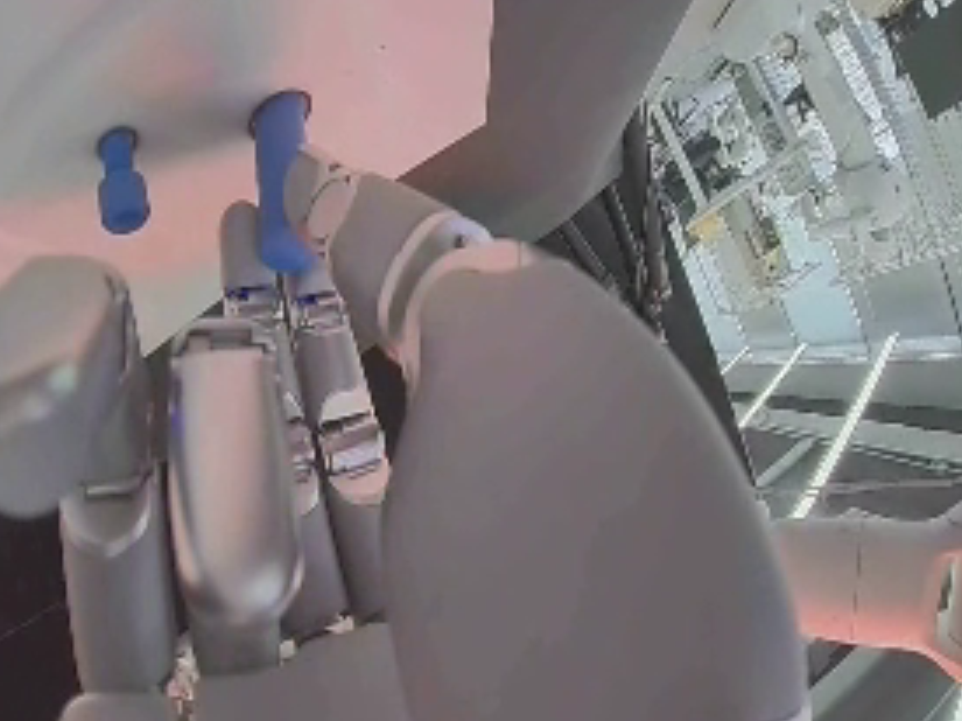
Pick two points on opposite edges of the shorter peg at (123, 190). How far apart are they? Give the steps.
Physical size ≈ 2.4 cm
Edges: (120, 127), (125, 232)
Size in pixels = √((125 - 120)² + (232 - 127)²) = 105 px
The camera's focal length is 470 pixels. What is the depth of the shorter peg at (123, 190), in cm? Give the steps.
Depth = focal length × physical size / size in pixels = 470 × 2.4 / 105 = 10.7 cm
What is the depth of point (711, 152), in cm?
300.1
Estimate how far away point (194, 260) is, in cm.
18.5
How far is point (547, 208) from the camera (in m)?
0.507
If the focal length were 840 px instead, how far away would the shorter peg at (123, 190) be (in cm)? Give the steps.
Depth = focal length × physical size / size in pixels = 840 × 2.4 / 105 = 19.2 cm
